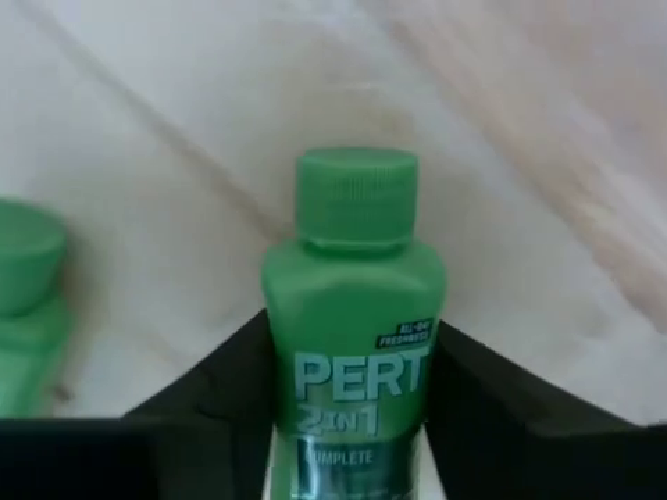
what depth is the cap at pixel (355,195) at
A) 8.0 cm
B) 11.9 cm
A
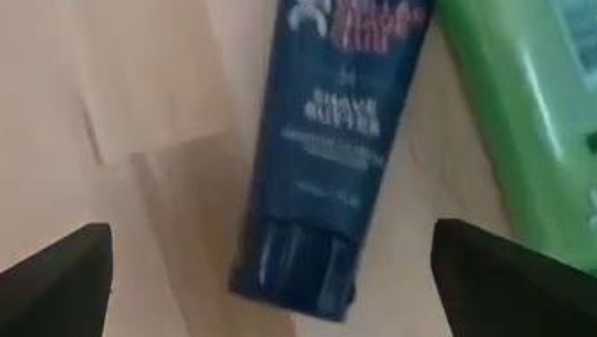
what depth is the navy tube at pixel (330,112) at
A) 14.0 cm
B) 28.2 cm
A
